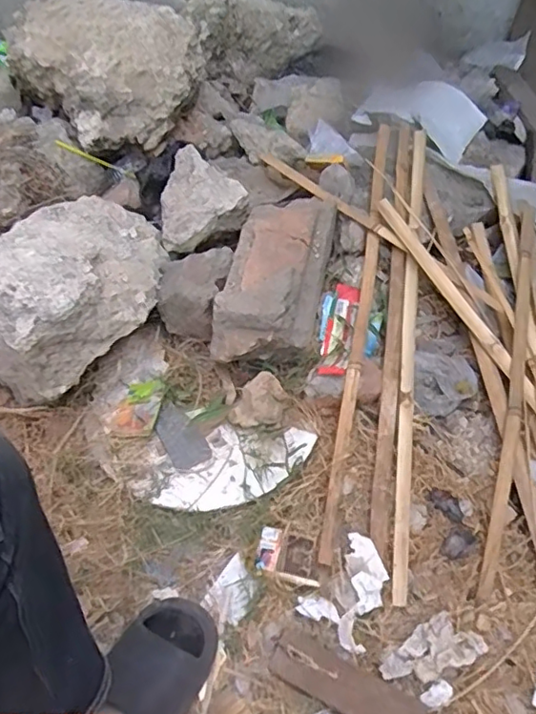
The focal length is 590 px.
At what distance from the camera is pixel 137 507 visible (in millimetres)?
866

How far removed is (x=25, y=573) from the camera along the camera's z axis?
485 mm

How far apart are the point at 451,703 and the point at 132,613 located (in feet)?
1.387

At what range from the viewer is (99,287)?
885mm

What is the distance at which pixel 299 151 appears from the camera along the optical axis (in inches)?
48.16

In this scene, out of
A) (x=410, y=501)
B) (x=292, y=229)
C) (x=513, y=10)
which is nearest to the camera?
(x=410, y=501)

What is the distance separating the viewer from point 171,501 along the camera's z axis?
874mm

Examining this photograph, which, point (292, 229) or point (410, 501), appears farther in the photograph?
point (292, 229)

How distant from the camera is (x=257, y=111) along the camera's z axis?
1353mm

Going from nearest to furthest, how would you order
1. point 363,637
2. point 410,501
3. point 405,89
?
point 363,637
point 410,501
point 405,89

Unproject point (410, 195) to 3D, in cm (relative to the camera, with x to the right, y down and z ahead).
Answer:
(28.2, -31.9, 114.2)

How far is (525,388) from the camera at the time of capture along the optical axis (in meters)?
0.924

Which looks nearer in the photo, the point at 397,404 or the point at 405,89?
the point at 397,404

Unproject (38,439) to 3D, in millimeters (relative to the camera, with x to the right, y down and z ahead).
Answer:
(-358, 129, 929)

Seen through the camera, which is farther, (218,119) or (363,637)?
(218,119)

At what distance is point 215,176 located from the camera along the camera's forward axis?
105.0 cm

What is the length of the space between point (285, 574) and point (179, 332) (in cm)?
41.6

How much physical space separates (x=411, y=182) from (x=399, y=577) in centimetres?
74.3

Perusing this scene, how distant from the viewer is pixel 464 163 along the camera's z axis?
1.231 meters

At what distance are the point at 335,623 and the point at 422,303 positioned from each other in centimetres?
56.4

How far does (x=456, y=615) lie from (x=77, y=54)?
1166 mm

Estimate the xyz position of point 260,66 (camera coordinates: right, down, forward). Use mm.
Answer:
(-18, -721, 1427)

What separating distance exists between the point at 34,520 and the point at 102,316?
16.85 inches
